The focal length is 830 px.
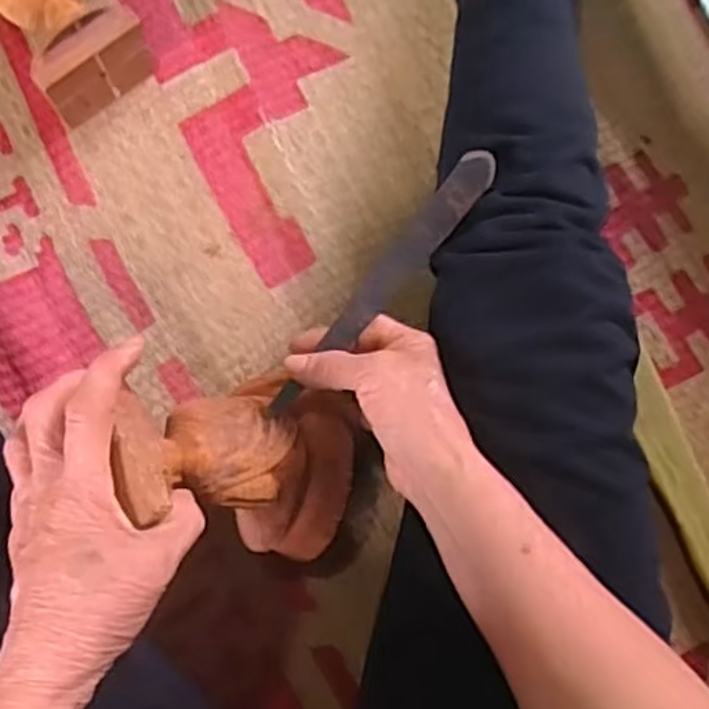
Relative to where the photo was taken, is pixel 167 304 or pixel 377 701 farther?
pixel 167 304

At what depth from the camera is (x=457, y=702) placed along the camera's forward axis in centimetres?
43.6

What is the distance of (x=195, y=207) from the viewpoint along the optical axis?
1.950ft

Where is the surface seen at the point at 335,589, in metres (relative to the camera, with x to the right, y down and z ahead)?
(-0.013, 0.162, 0.576)

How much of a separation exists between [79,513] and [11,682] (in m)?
0.073

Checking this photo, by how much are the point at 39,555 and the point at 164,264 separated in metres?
0.269

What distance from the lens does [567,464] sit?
441mm

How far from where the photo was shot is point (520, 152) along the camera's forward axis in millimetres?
495

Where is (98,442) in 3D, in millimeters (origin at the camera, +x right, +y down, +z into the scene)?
(-117, 40, 383)

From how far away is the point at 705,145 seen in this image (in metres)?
0.611

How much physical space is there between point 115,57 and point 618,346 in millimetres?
373

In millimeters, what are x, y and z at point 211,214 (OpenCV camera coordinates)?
(-102, -100, 595)

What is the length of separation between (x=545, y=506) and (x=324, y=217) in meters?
0.274

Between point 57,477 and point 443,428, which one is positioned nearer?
point 57,477

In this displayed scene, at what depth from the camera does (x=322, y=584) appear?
1.894ft

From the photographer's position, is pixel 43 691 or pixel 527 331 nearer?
pixel 43 691

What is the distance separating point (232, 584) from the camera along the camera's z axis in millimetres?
576

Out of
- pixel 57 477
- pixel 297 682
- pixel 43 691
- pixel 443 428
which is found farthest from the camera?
pixel 297 682

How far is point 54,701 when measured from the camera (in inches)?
13.63

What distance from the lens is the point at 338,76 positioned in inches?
24.17

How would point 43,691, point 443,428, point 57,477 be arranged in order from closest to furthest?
point 43,691
point 57,477
point 443,428

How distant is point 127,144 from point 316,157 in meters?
0.135

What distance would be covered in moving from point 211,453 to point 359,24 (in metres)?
0.350
